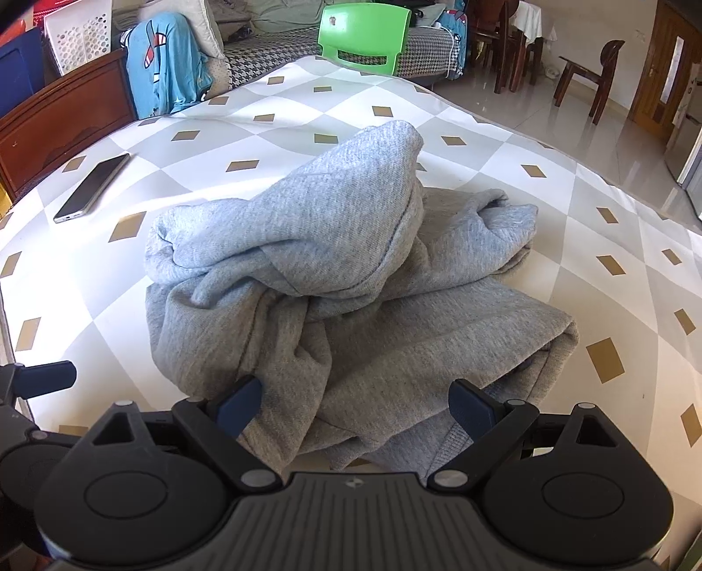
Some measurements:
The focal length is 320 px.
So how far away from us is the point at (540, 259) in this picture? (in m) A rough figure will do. 0.34 m.
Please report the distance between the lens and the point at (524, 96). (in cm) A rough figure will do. 185 cm.
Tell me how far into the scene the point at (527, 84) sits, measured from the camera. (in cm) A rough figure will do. 215 cm.
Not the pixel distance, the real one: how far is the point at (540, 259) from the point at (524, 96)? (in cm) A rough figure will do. 241 cm.
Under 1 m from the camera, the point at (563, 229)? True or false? True.
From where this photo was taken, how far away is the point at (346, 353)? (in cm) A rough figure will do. 19 cm.
